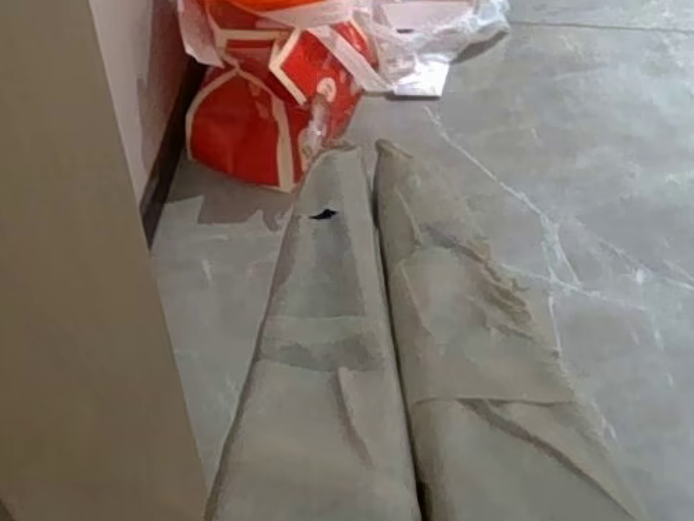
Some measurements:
Tell me how far into the scene point (550, 156) sits, measured from the camera. No need to be exact.
1123 millimeters
I'd like to know which is nearer the camera: point (661, 77) or point (284, 116).
point (284, 116)
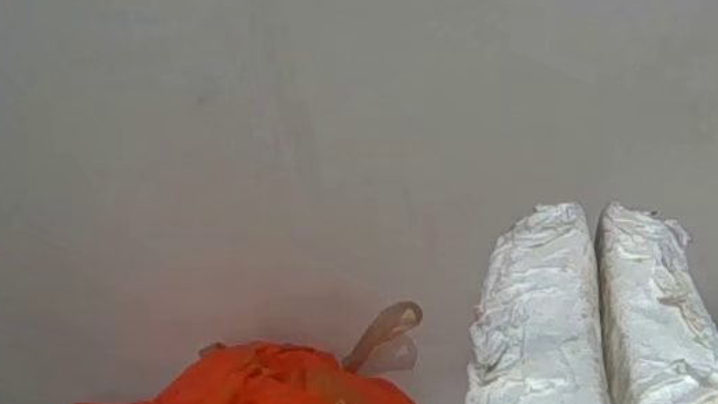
Tell me how far into the scene point (245, 246) sits, measured from the camera. No need to be exact.
683 millimeters
I'd like to know which is nearer the camera: point (253, 39) or point (61, 355).
point (253, 39)
